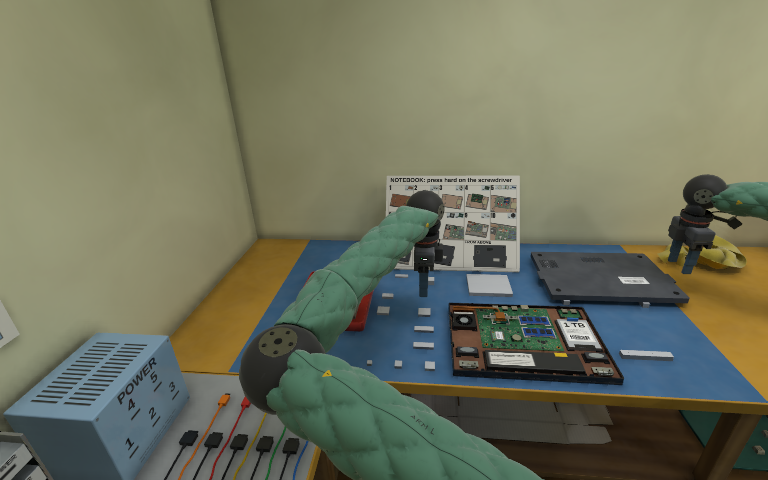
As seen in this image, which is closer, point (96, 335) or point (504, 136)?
point (96, 335)

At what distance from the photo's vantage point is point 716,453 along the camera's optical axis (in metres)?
0.858

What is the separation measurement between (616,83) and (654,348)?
74.7cm

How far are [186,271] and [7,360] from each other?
46.5 centimetres

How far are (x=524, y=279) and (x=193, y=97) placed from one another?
3.556 ft

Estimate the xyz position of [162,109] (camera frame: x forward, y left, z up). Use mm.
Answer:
(955, 542, 320)

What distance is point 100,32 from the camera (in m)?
0.772

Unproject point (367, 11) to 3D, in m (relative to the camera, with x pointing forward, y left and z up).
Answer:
(1.122, 0.047, 0.658)

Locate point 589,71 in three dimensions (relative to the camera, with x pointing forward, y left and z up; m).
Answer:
(1.129, -0.595, 0.488)

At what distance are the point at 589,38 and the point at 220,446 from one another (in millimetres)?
1340

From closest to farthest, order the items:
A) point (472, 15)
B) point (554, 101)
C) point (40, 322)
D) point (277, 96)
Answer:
1. point (40, 322)
2. point (472, 15)
3. point (554, 101)
4. point (277, 96)

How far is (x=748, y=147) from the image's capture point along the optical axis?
117.3 cm

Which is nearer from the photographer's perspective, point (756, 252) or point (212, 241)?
point (212, 241)

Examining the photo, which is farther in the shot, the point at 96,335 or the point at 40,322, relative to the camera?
the point at 96,335

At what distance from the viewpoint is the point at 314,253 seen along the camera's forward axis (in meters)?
1.370

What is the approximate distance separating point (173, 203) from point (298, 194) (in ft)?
1.533

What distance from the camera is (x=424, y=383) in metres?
0.826

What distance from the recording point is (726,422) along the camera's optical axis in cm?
83.1

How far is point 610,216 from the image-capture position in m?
1.313

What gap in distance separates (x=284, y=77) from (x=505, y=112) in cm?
69.9

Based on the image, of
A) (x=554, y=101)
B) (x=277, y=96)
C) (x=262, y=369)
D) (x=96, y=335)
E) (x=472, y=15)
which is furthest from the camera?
(x=277, y=96)

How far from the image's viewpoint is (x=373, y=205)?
4.554ft

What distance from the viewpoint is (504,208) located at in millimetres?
1222
